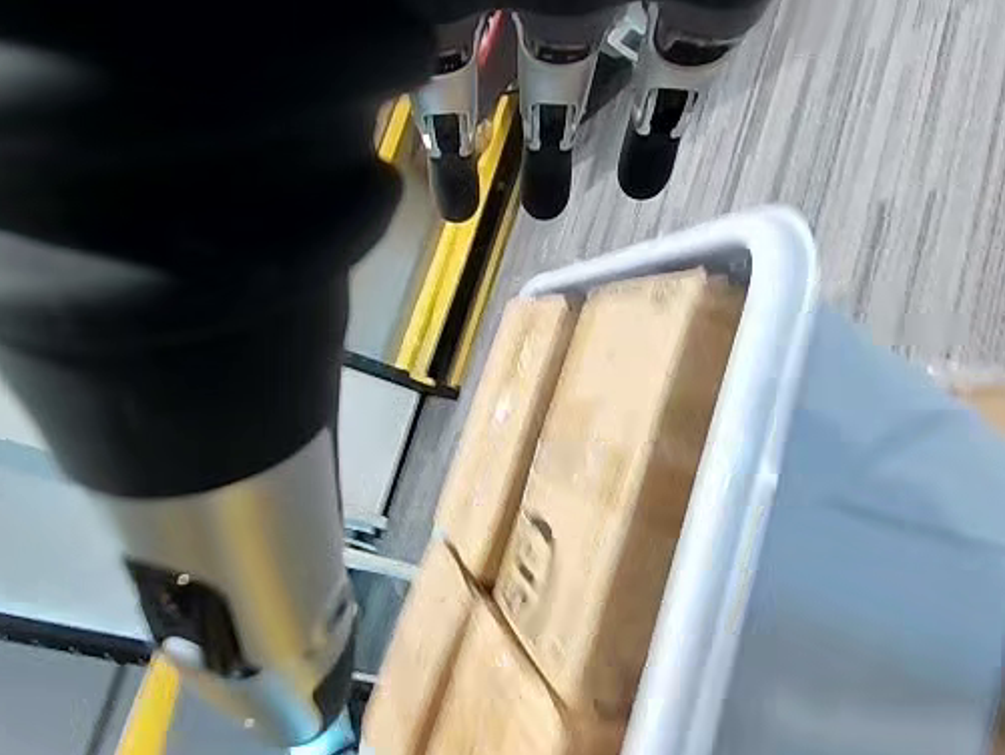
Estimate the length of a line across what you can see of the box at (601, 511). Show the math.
Real size ≈ 24.9 cm
Opposite edges: (553, 686), (666, 276)
Size in the image = sqrt((666 - 553)^2 + (686 - 276)^2) = 425 px
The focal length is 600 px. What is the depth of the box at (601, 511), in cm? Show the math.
Depth = focal length * real size / size in the image = 600 * 24.9 / 425 = 35.2 cm
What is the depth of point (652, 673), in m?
0.278
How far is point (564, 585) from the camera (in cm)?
36.2
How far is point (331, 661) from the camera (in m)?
0.122
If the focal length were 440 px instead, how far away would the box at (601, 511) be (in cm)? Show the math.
Depth = focal length * real size / size in the image = 440 * 24.9 / 425 = 25.8 cm
